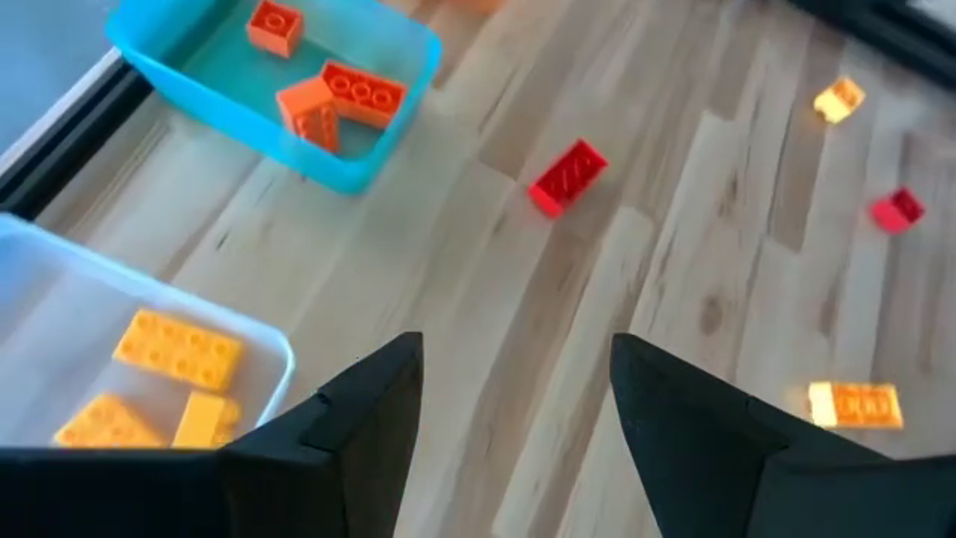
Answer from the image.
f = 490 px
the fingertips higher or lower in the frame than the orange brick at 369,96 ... lower
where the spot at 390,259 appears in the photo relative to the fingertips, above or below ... above
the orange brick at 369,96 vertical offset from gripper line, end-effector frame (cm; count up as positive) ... 5.7
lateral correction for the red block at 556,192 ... right
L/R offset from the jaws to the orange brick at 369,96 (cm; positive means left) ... 9.7
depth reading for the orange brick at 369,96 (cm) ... 37.0
